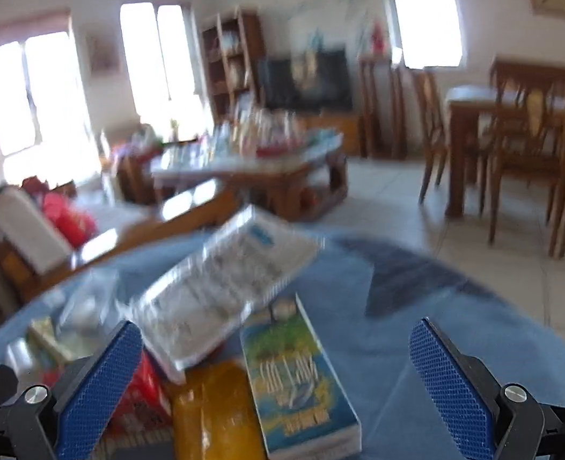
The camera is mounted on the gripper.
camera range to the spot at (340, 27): 12 feet
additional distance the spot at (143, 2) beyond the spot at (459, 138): 5 feet
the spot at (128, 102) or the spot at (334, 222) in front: The spot at (334, 222)
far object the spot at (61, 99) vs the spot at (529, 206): The spot at (61, 99)
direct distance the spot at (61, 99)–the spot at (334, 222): 10 feet
